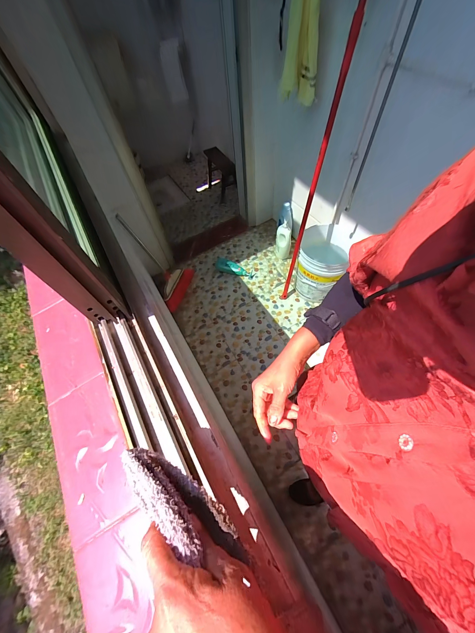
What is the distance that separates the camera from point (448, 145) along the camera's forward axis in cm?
97.4

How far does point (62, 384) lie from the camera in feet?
1.324

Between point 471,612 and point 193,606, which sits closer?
point 193,606

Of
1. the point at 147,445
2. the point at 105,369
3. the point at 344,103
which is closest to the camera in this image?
the point at 147,445

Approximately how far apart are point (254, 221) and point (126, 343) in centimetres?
187.2

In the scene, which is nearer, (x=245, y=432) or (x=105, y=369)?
(x=105, y=369)

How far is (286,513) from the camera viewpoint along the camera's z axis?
3.437ft

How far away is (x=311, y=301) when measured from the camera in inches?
62.26

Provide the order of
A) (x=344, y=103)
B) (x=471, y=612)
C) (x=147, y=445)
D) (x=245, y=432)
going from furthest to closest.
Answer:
(x=245, y=432)
(x=344, y=103)
(x=147, y=445)
(x=471, y=612)

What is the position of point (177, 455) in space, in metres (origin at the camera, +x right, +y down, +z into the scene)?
(-0.078, 0.180, 0.318)

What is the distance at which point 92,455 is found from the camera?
13.63 inches

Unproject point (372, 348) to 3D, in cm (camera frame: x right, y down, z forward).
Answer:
(13.5, 3.2, 24.5)

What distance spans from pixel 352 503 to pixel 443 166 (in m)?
1.365

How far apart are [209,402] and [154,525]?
113.3cm

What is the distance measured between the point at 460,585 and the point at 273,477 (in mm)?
1102

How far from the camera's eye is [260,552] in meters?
0.279

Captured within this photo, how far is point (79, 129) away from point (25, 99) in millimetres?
517

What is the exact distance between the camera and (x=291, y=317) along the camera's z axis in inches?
61.36

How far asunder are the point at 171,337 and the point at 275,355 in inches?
24.89

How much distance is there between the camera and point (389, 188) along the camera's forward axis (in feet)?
3.713

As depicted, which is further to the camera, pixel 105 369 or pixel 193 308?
pixel 193 308

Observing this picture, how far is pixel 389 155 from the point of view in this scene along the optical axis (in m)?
1.008

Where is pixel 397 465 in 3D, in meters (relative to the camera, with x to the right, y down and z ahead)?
(0.129, 0.120, 0.196)
